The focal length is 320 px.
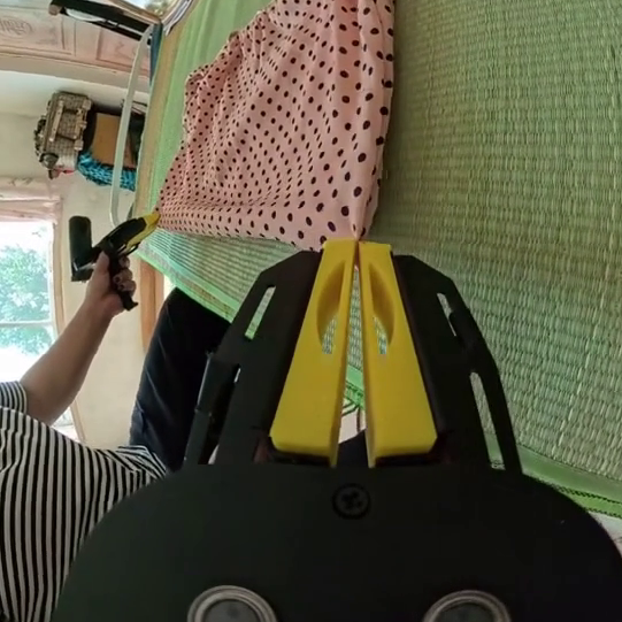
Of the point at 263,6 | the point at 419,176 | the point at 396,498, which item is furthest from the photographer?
the point at 263,6

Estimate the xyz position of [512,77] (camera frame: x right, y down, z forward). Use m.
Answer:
(0.117, -0.134, 0.131)

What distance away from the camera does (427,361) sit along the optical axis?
0.247 feet

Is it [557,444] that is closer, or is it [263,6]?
[557,444]

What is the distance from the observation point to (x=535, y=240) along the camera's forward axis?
14.2cm

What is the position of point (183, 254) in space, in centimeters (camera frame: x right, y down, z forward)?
(-23.7, -9.6, 56.7)

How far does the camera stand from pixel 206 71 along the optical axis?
0.452 m

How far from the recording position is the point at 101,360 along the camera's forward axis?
3.067m

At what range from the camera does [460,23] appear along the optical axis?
0.475ft

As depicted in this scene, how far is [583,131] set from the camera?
0.109 m

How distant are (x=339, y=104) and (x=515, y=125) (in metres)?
0.137

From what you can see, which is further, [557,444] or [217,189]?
[217,189]

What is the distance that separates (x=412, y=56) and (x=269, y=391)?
9.70 inches

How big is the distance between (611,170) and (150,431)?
0.659 metres

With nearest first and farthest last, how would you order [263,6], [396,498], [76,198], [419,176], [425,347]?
[396,498]
[425,347]
[419,176]
[263,6]
[76,198]

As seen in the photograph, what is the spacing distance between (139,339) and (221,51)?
344.2 centimetres

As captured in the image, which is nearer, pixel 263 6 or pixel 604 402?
pixel 604 402

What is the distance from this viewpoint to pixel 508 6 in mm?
115

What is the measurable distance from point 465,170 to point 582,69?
9.5cm

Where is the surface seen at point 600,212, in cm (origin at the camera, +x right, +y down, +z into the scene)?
(14.2, -4.3, 11.1)

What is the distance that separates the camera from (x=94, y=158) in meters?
1.941

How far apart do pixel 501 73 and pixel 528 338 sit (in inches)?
6.30

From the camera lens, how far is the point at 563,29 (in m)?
0.097
